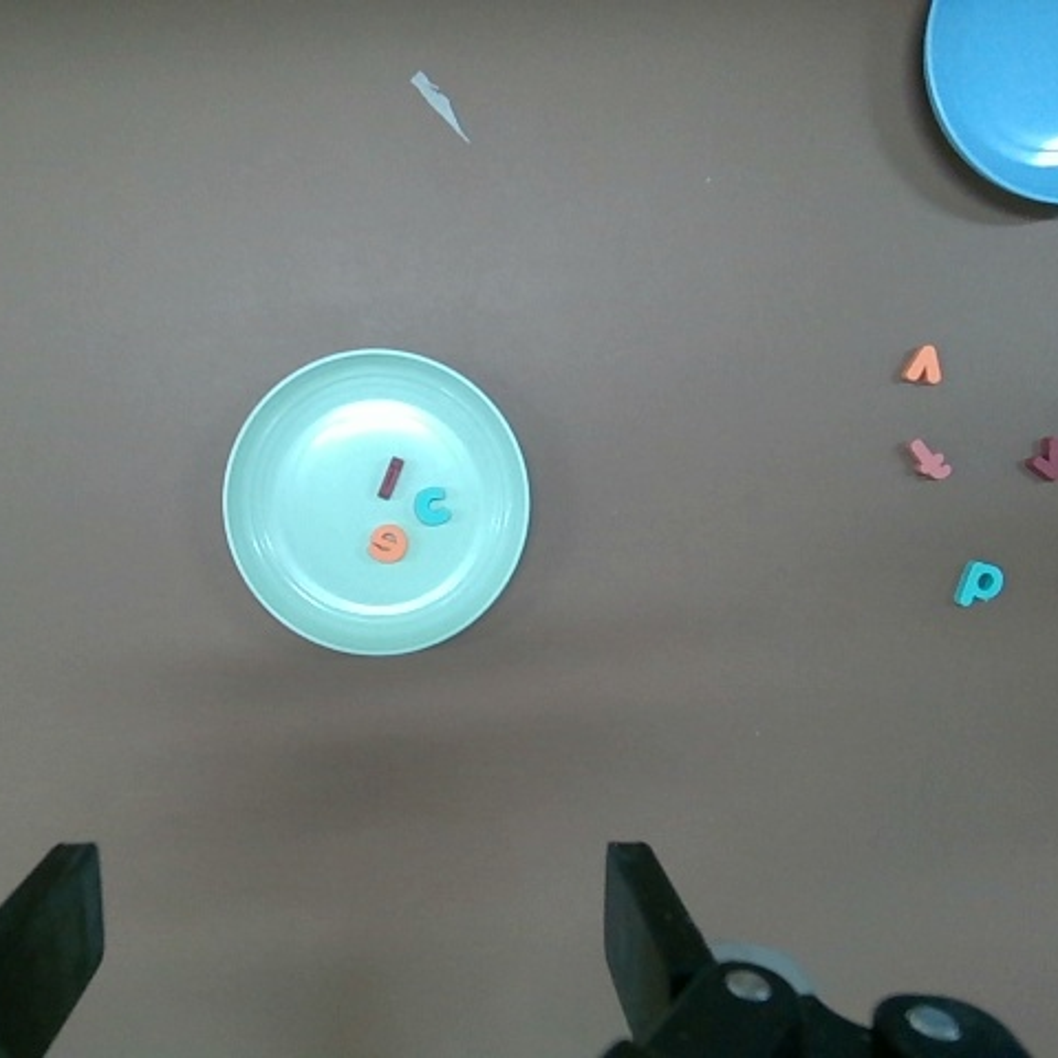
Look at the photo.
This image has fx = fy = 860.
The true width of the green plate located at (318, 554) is 19.7 cm.
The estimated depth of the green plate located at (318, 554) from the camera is 57.3 cm.
